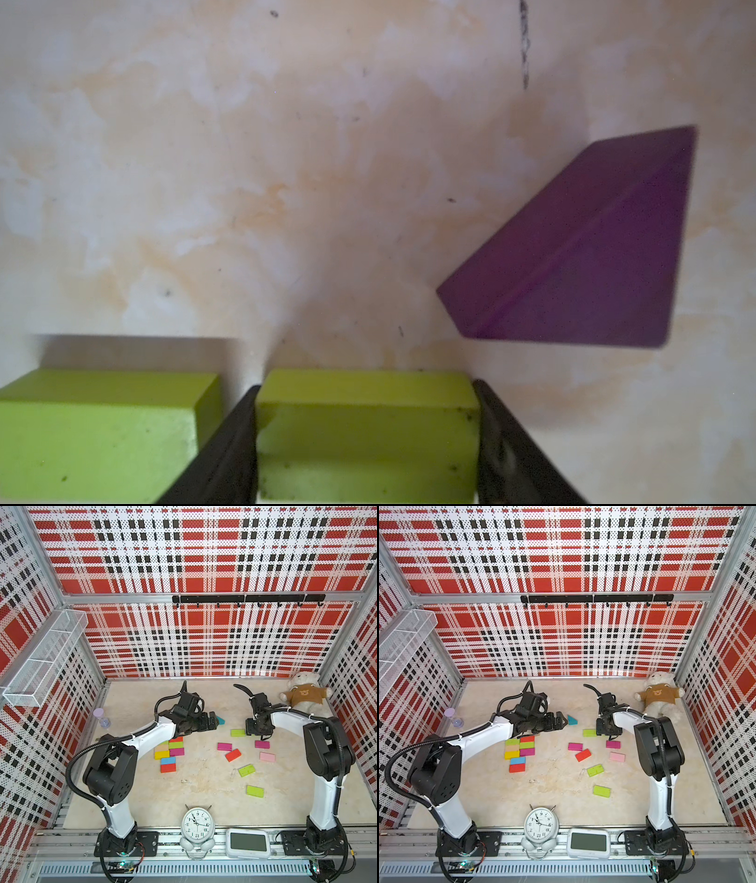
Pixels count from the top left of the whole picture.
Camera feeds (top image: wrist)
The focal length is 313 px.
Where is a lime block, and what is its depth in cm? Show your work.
Location: (367, 443)
Edge pixels: (257, 434), (479, 440)
Apparent size = √((479 - 257)² + (440 - 434)²) = 222 px
True size ≈ 5.8 cm
Distance from the camera = focal length × true size / apparent size = 313 × 5.8 / 222 = 8.2 cm
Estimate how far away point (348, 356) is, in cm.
9.5
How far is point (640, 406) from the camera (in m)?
0.094
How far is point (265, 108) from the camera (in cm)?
8.7
